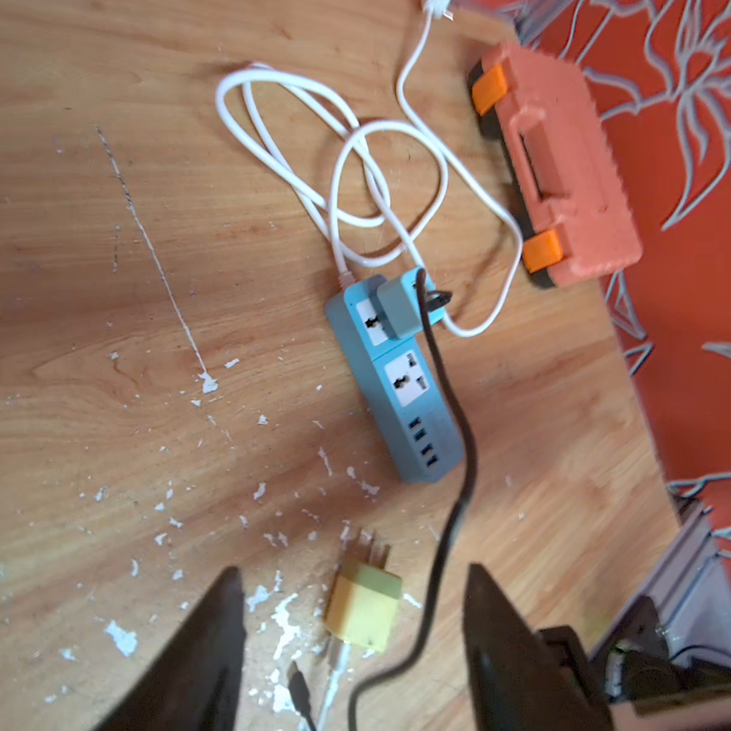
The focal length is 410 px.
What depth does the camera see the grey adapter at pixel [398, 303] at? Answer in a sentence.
That's 0.294 meters.
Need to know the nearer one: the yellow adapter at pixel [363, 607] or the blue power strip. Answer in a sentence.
The yellow adapter is closer.
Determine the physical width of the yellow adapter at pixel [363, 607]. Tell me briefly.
Approximately 0.047 meters.
